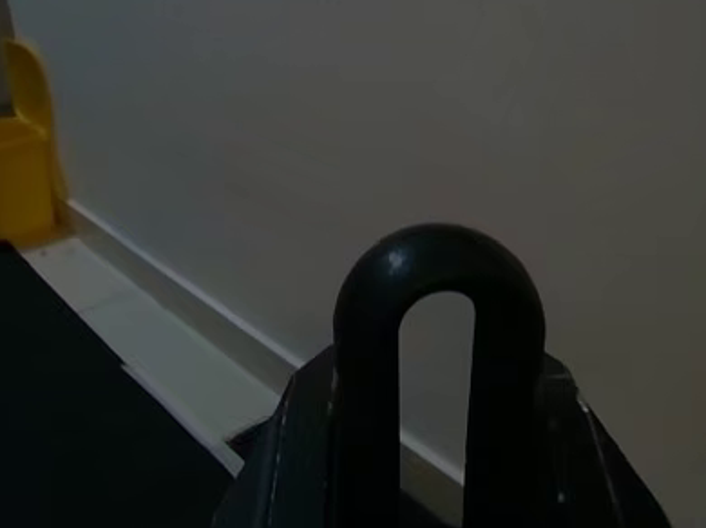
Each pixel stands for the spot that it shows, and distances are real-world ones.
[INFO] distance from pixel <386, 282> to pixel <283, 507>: 25 mm
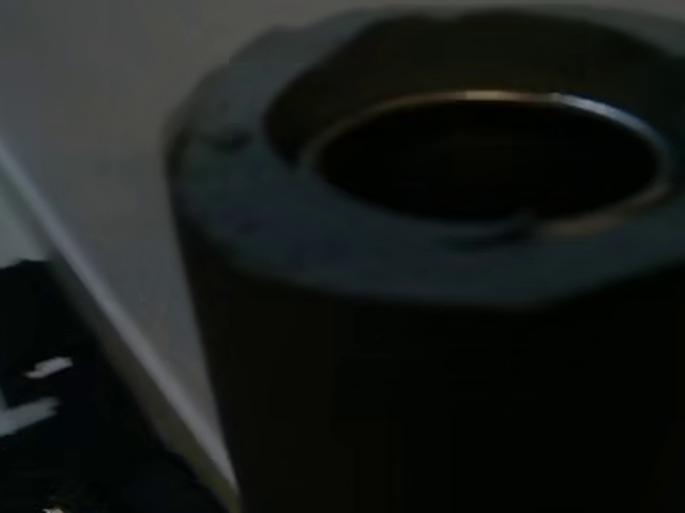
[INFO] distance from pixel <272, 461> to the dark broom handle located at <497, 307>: 40 mm
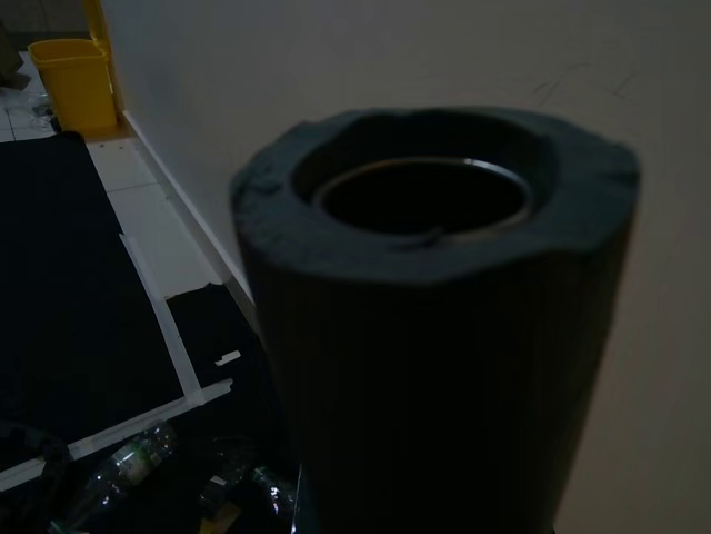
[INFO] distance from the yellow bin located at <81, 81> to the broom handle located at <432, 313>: 1755 mm
